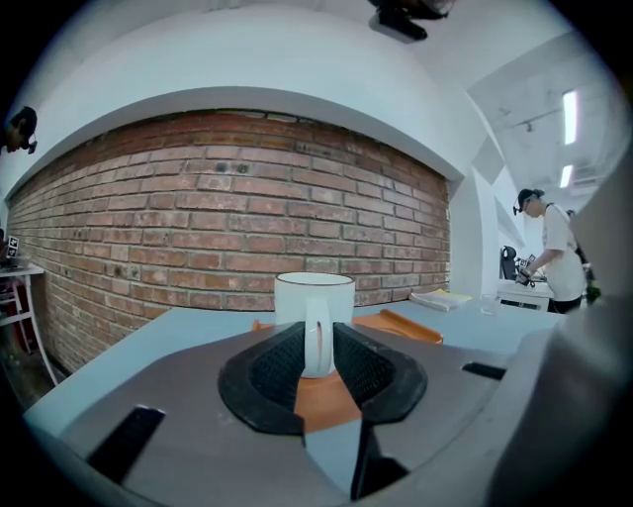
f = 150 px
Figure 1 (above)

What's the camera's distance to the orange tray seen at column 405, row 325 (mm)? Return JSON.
{"estimate_mm": 205}
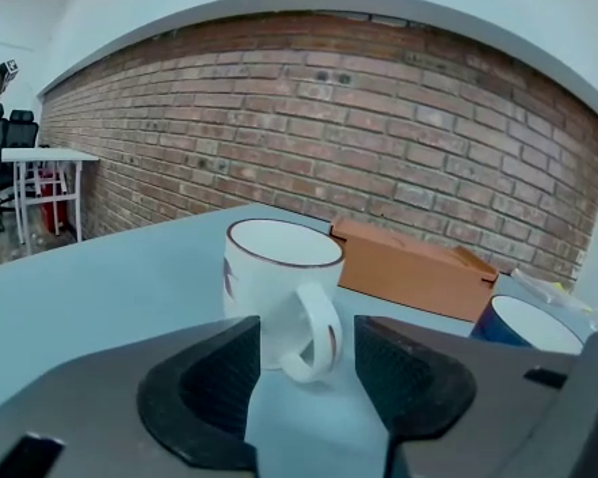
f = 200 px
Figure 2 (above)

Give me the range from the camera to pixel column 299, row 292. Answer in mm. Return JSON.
{"estimate_mm": 105}
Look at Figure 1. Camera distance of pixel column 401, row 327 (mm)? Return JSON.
{"estimate_mm": 206}
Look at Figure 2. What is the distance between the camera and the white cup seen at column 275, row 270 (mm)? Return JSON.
{"estimate_mm": 110}
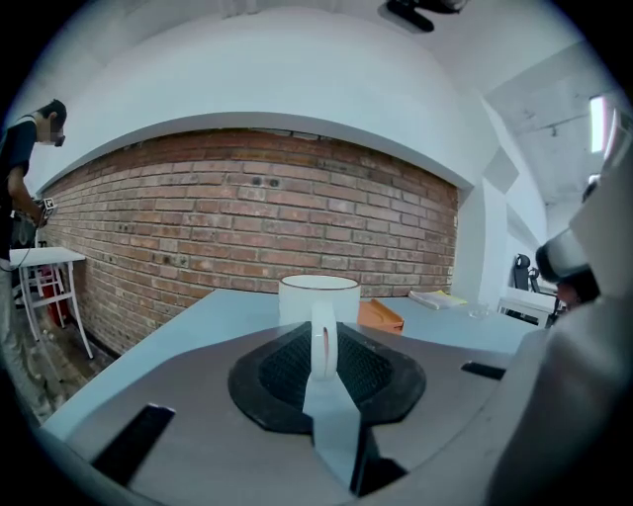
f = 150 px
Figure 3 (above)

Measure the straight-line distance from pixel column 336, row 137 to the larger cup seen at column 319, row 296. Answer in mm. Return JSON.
{"estimate_mm": 645}
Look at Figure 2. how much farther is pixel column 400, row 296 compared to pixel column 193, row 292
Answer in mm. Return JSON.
{"estimate_mm": 54}
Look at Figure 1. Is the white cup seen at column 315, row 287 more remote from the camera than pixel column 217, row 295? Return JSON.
{"estimate": false}
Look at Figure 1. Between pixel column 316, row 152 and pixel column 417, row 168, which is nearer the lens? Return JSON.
{"estimate": "pixel column 316, row 152"}
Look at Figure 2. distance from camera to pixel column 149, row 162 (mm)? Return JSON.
{"estimate_mm": 784}
